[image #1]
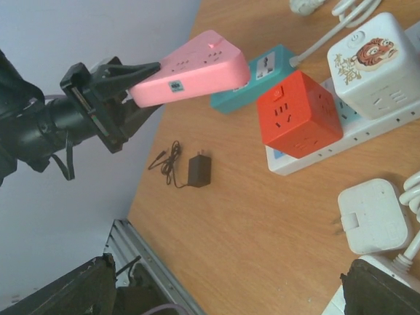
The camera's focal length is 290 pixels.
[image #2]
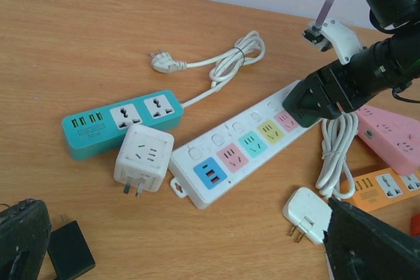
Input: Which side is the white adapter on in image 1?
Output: Right.
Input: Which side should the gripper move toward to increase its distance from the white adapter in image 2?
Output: Right.
